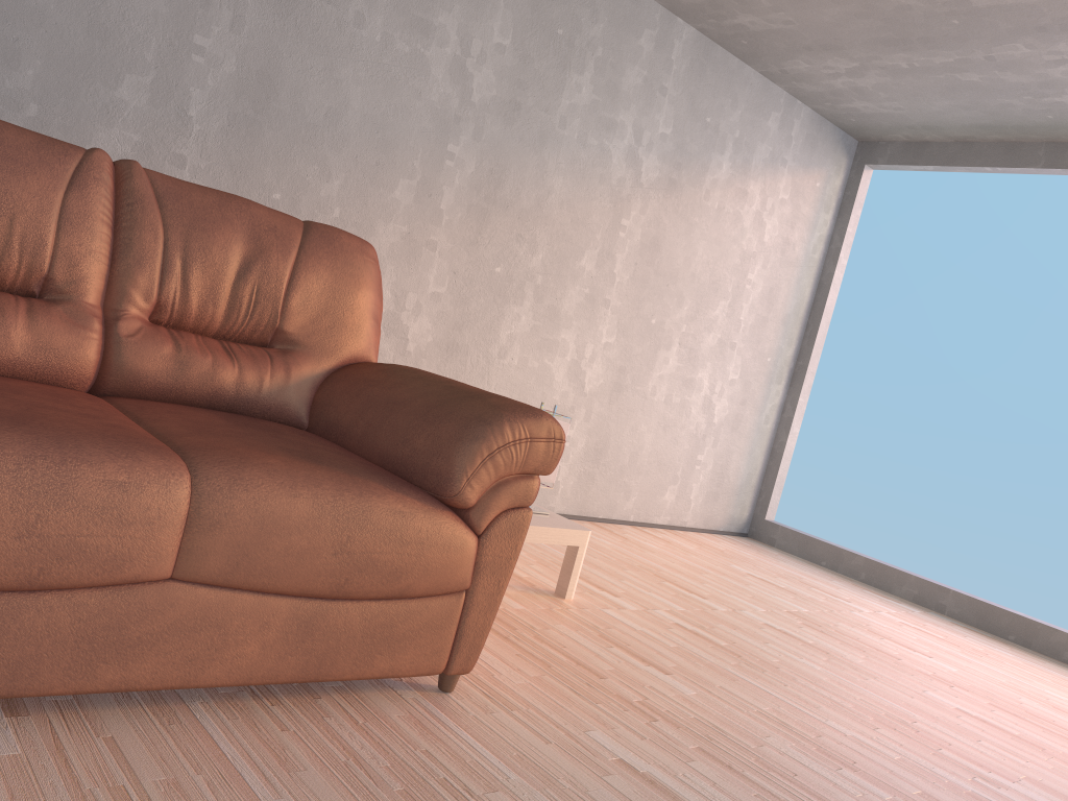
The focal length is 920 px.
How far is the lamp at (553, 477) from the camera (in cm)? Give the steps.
Edges: (557, 404), (534, 512)
Physical size ~ 38.1 cm
Apparent size = sqrt((557 - 534)**2 + (512 - 404)**2) = 110 px
Depth = focal length * physical size / apparent size = 920 * 38.1 / 110 = 318.7 cm
